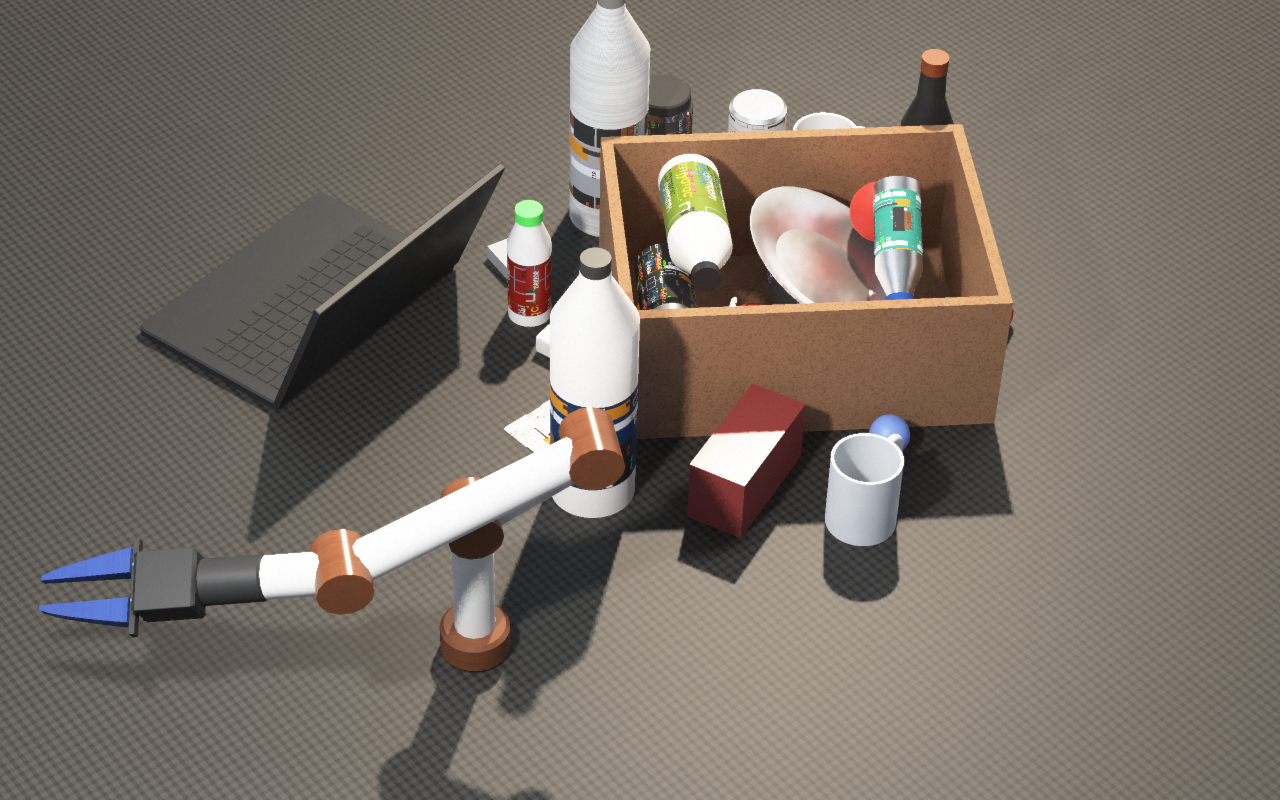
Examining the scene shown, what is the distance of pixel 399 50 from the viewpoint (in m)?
3.32

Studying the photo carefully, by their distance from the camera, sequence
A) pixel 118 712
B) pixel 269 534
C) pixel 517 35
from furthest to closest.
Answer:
pixel 517 35 → pixel 269 534 → pixel 118 712

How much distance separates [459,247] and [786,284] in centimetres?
38.7

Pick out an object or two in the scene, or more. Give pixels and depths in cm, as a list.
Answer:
- bottle (596,373): 260.0 cm
- plate (814,247): 290.2 cm

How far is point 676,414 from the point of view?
280.3 cm

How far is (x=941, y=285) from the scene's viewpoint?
3.01 m

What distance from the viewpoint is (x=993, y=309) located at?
8.990ft

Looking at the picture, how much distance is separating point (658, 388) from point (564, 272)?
294mm

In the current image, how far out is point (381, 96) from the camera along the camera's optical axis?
3.25 metres

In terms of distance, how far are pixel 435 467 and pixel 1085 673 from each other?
27.54 inches

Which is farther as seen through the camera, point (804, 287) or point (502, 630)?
point (804, 287)

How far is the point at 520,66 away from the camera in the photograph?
129.88 inches

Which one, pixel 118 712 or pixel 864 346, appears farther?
pixel 864 346

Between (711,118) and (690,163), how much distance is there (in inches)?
14.42

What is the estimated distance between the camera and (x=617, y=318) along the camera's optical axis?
8.457 ft

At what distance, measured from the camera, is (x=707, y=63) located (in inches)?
130.40

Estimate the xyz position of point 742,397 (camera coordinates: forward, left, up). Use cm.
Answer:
(276.3, -10.6, 0.3)

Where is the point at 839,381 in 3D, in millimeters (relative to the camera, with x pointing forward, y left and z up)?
(2791, -208, 19)
